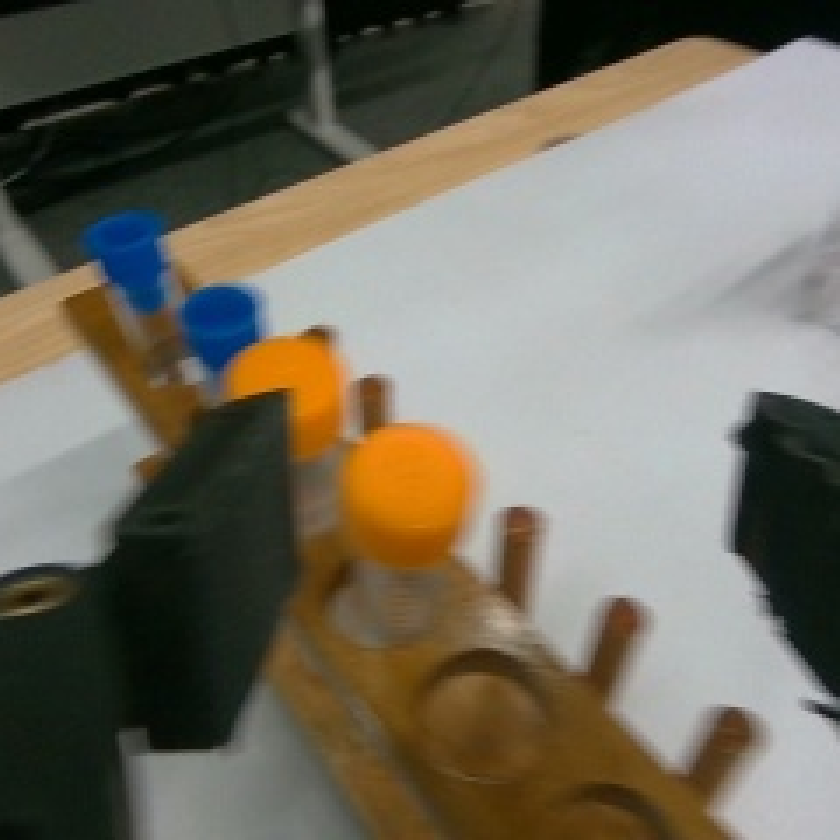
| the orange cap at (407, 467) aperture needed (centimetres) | 2 |
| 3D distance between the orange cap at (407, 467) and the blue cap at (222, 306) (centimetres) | 6 |
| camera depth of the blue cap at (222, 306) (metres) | 0.15 |
